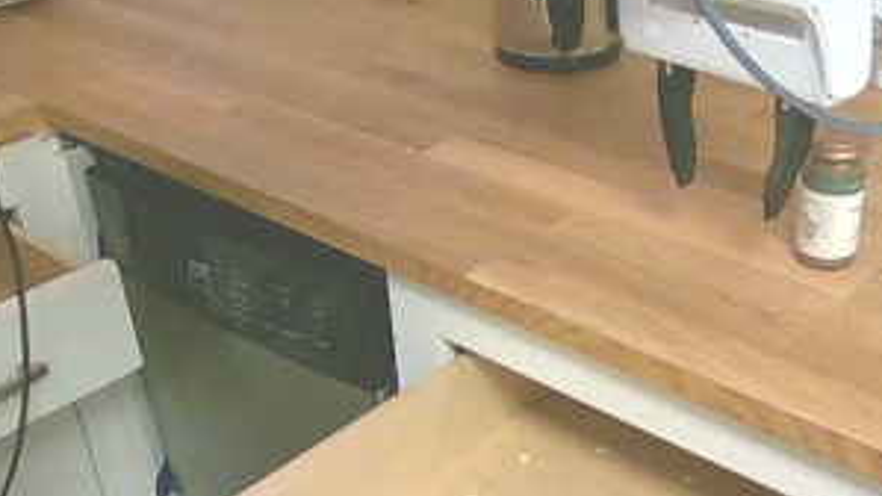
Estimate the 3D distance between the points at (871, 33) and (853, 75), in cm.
2.9
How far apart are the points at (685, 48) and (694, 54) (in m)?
0.009
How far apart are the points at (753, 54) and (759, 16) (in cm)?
2.5
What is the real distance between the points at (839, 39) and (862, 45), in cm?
2.4
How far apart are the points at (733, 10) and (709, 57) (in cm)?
3.9
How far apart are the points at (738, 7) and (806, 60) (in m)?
0.064
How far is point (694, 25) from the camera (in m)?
0.797
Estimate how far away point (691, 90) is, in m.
0.842
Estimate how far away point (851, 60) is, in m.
0.721
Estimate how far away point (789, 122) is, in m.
0.774
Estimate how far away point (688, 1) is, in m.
0.796
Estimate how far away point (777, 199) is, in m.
0.808
